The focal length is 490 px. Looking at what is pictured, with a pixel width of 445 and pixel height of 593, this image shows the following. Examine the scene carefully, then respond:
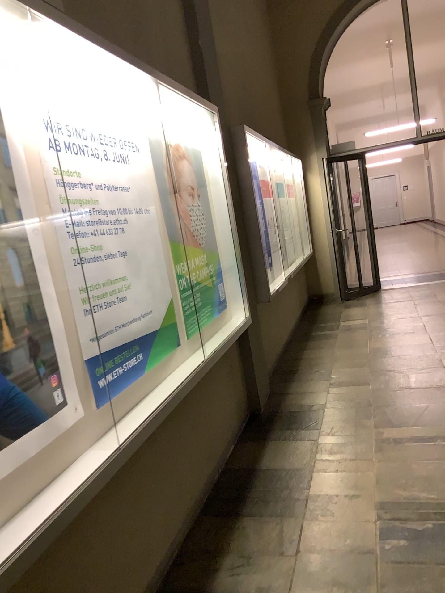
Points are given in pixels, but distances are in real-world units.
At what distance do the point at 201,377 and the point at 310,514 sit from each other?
931mm

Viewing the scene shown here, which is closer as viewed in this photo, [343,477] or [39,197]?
[39,197]

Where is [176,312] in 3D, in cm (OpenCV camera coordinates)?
(-23, 12, 251)

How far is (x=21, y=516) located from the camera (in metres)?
1.28

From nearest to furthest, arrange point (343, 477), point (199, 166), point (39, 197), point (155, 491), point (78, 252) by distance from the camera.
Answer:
point (39, 197), point (78, 252), point (155, 491), point (343, 477), point (199, 166)

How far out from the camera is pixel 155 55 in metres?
2.77

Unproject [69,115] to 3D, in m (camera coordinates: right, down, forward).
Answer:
(-0.55, -0.63, 1.79)

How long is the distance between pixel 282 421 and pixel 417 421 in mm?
895

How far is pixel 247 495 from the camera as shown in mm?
2611

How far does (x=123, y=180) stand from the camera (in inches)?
84.1

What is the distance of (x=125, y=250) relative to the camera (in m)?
2.08

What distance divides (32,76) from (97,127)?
1.42 feet

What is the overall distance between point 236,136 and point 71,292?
9.87ft

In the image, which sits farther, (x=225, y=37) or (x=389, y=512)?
(x=225, y=37)

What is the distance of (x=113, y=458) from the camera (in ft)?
5.16

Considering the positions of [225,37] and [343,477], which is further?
[225,37]

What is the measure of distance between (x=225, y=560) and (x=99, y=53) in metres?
2.12

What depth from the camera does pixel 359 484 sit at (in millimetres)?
2549

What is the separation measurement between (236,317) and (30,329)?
80.8 inches

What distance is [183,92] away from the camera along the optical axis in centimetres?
278

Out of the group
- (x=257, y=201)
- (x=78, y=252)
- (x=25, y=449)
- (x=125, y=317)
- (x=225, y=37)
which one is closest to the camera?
(x=25, y=449)

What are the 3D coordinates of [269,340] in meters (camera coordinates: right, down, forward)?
(0.41, 0.43, 4.22)

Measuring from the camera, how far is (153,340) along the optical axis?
2.23 metres
